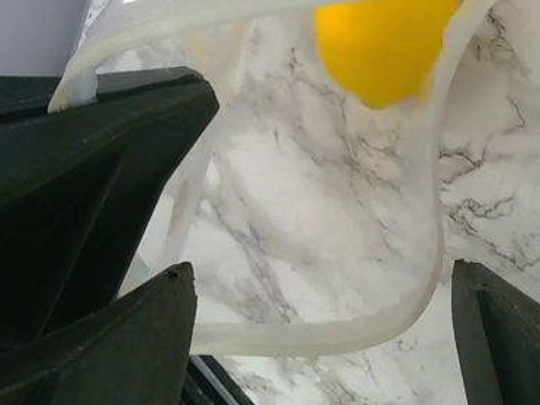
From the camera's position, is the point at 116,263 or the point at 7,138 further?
the point at 116,263

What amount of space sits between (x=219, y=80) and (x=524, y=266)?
0.247 meters

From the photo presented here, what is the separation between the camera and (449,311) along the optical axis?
0.949ft

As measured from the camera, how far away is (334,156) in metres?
0.341

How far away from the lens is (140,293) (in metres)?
0.125

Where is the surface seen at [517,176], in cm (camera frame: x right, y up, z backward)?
(11.9, 1.3, -26.2)

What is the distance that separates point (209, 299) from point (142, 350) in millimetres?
314

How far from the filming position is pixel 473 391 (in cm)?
12.3

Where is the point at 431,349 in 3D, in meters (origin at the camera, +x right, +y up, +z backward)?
(0.087, -0.079, -0.297)

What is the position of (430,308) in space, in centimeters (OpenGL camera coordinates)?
(8.6, -5.7, -29.8)

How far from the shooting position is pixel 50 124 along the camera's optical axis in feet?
0.392

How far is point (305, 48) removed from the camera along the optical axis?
355 millimetres

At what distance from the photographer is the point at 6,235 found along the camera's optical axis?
121mm

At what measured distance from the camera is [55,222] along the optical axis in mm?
131

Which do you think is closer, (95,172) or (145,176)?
(95,172)

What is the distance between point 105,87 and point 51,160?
0.030 metres

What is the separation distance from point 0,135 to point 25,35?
0.518 meters

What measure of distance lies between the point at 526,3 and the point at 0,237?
0.245 m

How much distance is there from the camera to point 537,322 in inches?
3.71

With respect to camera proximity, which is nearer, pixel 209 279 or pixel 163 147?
pixel 163 147

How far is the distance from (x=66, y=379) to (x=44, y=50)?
0.570 meters

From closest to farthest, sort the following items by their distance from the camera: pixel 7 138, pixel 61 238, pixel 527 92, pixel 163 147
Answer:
pixel 7 138
pixel 61 238
pixel 163 147
pixel 527 92

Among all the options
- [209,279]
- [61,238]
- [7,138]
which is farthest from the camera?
[209,279]
